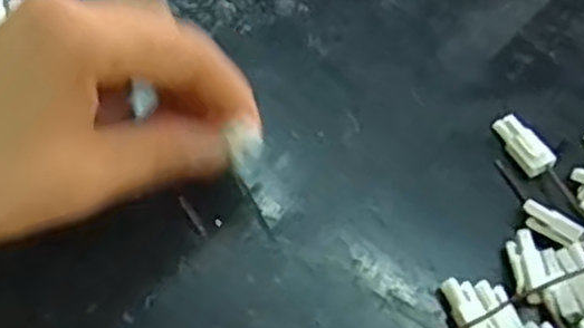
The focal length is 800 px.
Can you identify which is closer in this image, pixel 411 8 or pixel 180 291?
pixel 180 291

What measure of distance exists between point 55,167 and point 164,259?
3.10 inches

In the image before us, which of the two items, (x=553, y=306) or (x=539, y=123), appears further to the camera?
(x=539, y=123)

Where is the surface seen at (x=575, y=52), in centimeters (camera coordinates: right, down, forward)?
(11.6, -4.6, 34.5)

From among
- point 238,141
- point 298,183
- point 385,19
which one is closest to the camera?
point 238,141

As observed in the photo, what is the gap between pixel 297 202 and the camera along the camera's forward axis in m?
0.31

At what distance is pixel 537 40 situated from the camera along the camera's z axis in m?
0.34

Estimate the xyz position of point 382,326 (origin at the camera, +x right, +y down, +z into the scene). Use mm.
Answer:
(32, 58, 293)

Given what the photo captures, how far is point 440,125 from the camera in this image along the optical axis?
1.070 ft

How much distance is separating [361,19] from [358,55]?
18 mm

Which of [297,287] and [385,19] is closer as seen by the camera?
[297,287]

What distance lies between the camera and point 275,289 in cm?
29.6

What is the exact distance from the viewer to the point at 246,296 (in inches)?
11.59

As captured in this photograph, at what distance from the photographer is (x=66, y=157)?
232 millimetres

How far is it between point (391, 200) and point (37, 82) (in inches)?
5.81

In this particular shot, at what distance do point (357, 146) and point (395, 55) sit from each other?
0.149ft

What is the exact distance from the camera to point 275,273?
11.75 inches

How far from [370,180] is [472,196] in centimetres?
3.9

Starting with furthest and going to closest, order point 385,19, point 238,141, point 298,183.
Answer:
point 385,19 → point 298,183 → point 238,141

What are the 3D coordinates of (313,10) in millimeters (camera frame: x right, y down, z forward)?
(9, -66, 345)

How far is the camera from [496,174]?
1.047 ft

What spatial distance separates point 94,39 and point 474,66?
6.77 inches

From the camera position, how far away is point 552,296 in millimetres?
292
